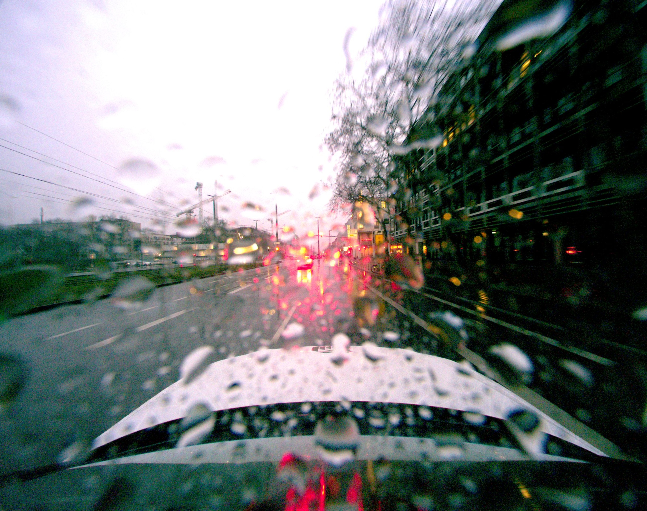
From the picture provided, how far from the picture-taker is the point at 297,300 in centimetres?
845

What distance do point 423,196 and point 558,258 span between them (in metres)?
8.91

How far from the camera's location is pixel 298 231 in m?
51.5

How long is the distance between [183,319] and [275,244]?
45.4 meters

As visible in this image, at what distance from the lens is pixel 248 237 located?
116ft

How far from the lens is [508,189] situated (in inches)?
689

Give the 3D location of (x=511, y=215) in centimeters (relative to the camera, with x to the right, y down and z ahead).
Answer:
(1312, -271, 1732)

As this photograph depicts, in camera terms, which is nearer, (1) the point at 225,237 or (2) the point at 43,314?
(2) the point at 43,314

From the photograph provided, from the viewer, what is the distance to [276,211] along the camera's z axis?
50.2m

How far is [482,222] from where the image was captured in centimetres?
2066

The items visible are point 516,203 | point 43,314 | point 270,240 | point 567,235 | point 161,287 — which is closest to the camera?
point 43,314

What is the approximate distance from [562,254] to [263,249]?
44945 millimetres

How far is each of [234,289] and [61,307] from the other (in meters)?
5.42

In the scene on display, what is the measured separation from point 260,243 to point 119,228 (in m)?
26.2

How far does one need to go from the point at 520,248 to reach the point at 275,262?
40.4m

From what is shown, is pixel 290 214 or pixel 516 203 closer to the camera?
pixel 516 203

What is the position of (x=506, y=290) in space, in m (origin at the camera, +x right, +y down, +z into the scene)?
(6.69, 1.36, 9.09)

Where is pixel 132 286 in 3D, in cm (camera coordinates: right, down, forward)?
(-976, 159, 1211)

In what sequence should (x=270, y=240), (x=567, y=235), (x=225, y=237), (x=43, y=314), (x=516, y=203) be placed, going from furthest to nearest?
(x=270, y=240), (x=225, y=237), (x=516, y=203), (x=567, y=235), (x=43, y=314)

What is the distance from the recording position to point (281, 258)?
51.1 metres

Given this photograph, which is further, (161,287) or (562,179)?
(562,179)

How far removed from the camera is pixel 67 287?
12.4m

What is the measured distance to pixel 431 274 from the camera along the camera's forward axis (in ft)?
56.0
